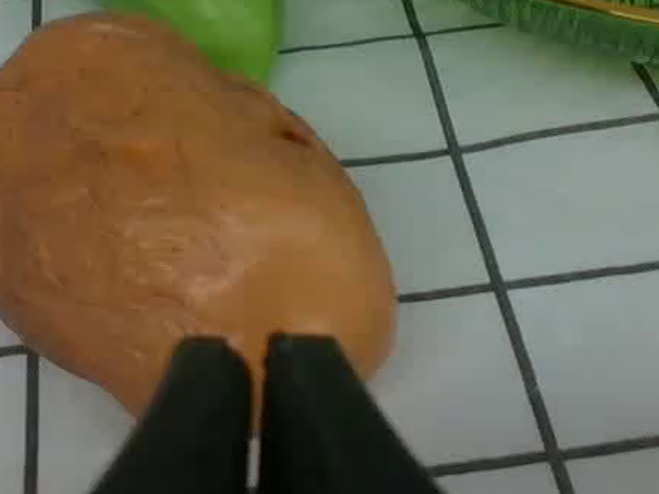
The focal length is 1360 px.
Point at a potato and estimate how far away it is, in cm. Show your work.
Pixel: (163, 220)
Edges: (81, 376), (266, 92)
Apparent span = sqrt((266 - 81)**2 + (376 - 92)**2) = 339 px
Physical span ~ 6.1 cm
Distance = focal length * physical span / apparent span = 1360 * 6.1 / 339 = 24.5 cm
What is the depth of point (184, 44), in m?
0.263
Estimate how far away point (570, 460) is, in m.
0.250
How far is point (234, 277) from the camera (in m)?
0.223
